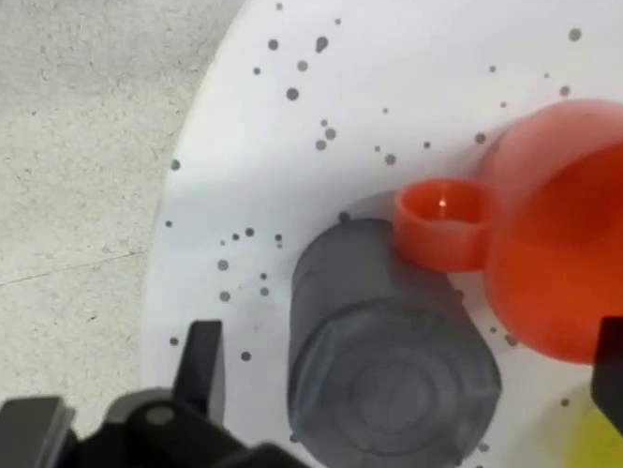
As the crow flies, the spot at pixel (235, 402) to the bench at pixel (392, 51) is 4 in.
The real-world distance between the spot at pixel (163, 86) and the spot at pixel (86, 445) is approximately 26 in.
Behind the bench at pixel (392, 51), at a greater camera distance, sits the spot at pixel (235, 402), by 1 in.
The estimated depth of the spot at pixel (25, 51) from the camera is 29 in.
The range from the camera to the spot at pixel (88, 457) is 4 in.
Out of the spot at pixel (500, 264) and the spot at pixel (86, 445), the one further from the camera is the spot at pixel (500, 264).
Of the spot at pixel (163, 86) and the spot at pixel (266, 359), the lower depth value goes to the spot at pixel (266, 359).
